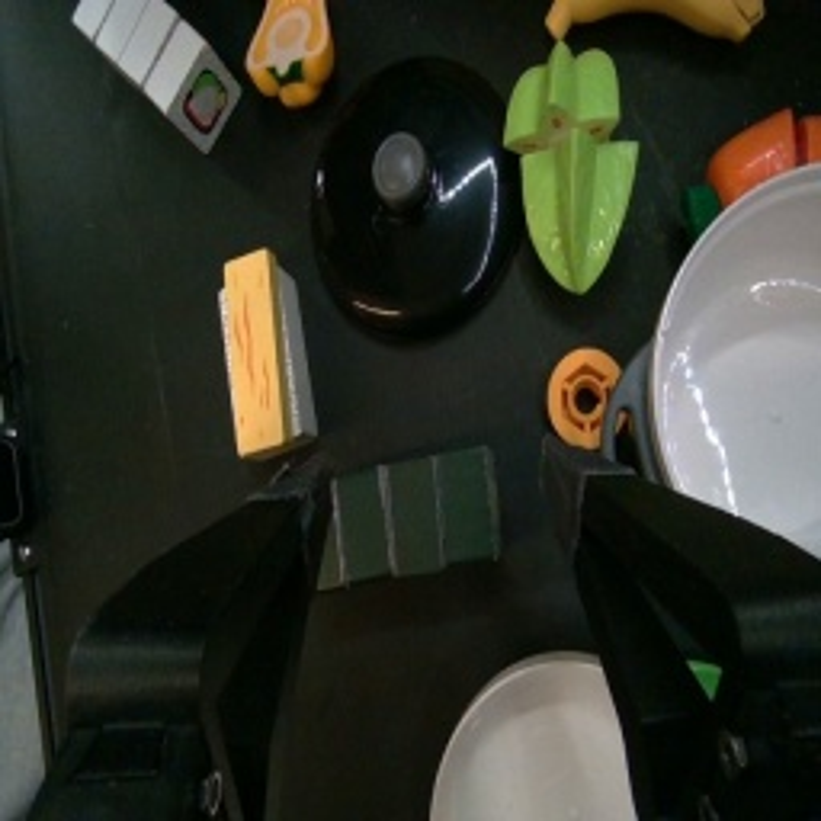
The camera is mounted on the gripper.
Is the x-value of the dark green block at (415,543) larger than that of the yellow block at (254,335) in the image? yes
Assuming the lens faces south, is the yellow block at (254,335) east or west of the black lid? east
